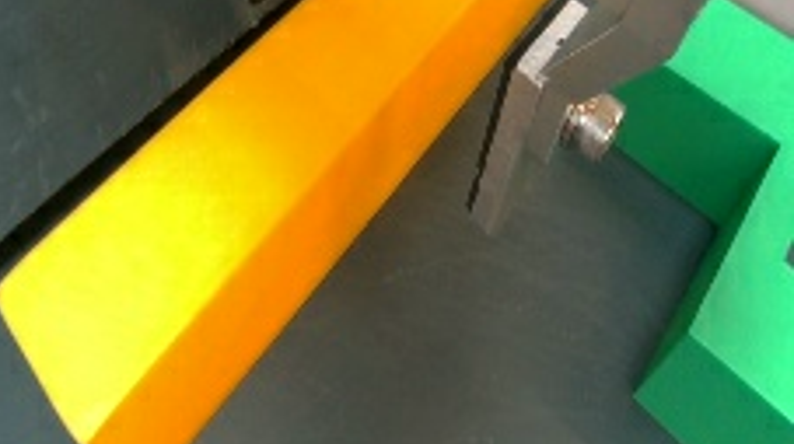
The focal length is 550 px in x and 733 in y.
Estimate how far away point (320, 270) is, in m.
0.153
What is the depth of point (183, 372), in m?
0.119
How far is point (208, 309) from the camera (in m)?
0.116
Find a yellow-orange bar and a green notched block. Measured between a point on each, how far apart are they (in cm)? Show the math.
Yellow-orange bar: pixel (138, 316), depth ≈ 11.4 cm
Green notched block: pixel (715, 124), depth ≈ 14.9 cm
Difference in the image plane ≈ 14.9 cm
Depth difference = 14.9 - 11.4 = 3.5 cm
Distance = √(difference in the image plane² + depth difference²) = √(14.9² + 3.5²) = 15.3 cm
